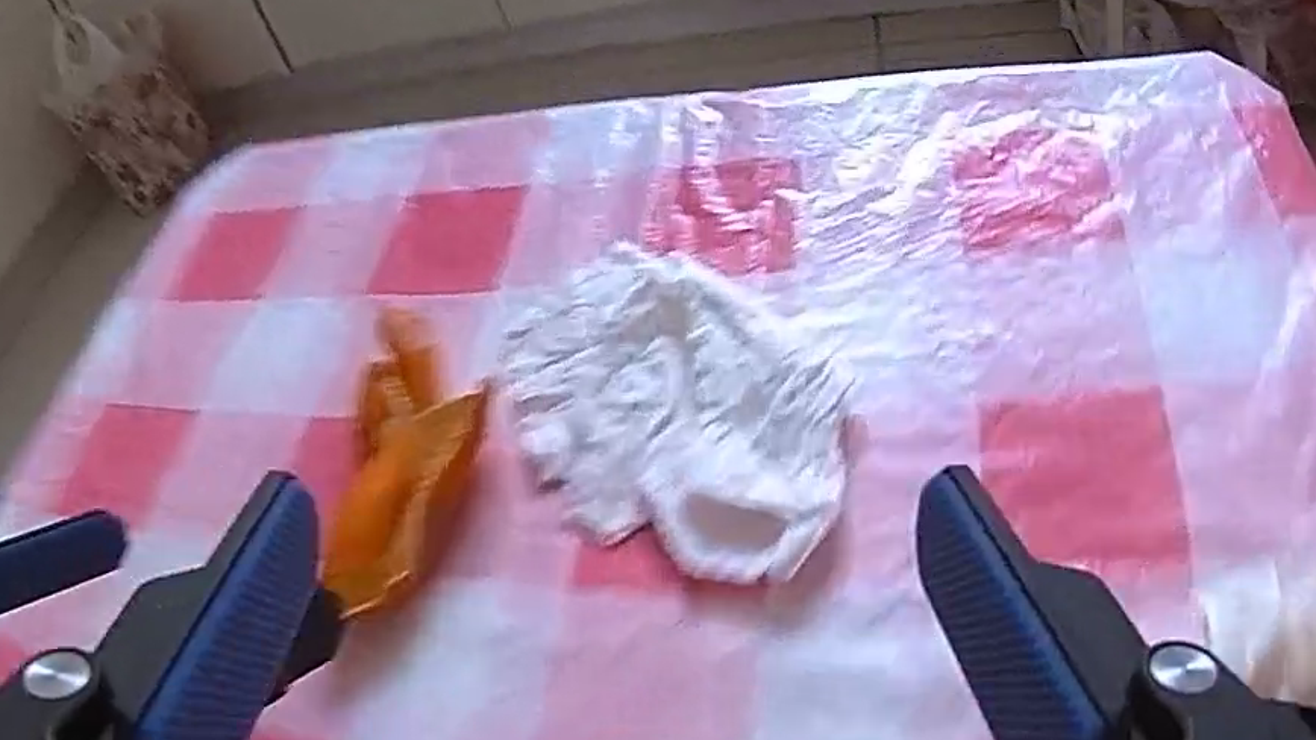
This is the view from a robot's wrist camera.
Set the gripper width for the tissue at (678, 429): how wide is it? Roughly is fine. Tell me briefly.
Maybe 3 inches.
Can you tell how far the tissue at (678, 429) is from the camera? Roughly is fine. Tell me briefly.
Around 11 inches.
